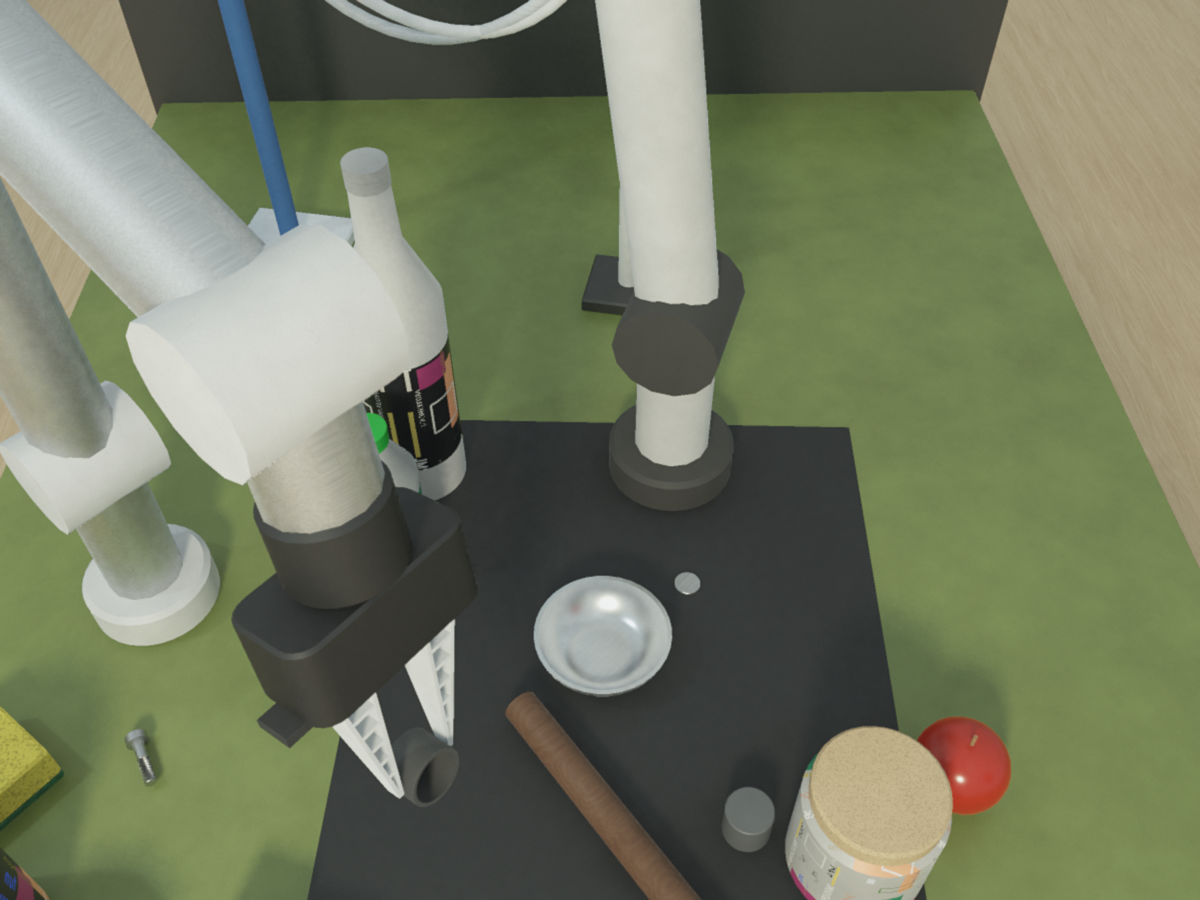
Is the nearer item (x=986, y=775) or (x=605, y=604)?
(x=986, y=775)

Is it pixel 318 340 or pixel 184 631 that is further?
pixel 184 631

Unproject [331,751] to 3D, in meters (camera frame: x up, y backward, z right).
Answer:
(-0.208, -0.770, -0.185)

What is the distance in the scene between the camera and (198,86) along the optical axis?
51.50 inches

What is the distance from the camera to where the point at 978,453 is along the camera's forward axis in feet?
3.124

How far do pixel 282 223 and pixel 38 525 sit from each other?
37.2 centimetres

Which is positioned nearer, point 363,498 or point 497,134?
point 363,498

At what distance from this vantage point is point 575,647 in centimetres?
81.9

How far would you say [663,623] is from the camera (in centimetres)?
80.9

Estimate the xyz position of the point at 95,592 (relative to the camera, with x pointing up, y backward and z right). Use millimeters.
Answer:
(-104, -816, -368)

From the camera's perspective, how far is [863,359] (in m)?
1.030

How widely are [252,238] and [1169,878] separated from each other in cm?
67.1

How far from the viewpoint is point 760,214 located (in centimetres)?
117.7

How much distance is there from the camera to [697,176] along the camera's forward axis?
70.8cm

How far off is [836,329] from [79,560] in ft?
2.254

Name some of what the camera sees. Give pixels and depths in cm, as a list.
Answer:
- cap (415,760): 58.0 cm
- jar (868,818): 63.1 cm

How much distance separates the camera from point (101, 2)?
2786mm

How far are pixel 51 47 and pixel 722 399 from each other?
2.170ft
